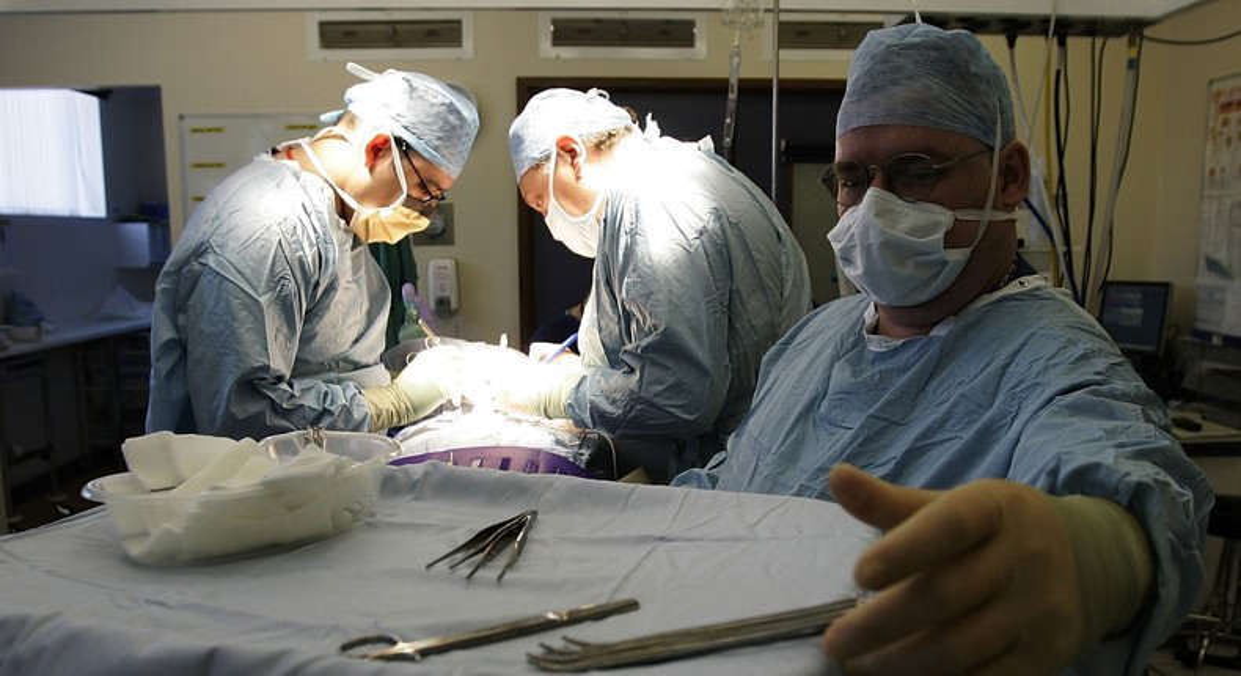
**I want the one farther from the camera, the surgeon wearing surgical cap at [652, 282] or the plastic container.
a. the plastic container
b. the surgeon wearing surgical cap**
b

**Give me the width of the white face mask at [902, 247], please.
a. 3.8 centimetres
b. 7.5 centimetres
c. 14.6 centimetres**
c

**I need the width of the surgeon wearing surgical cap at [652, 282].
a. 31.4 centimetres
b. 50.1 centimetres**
b

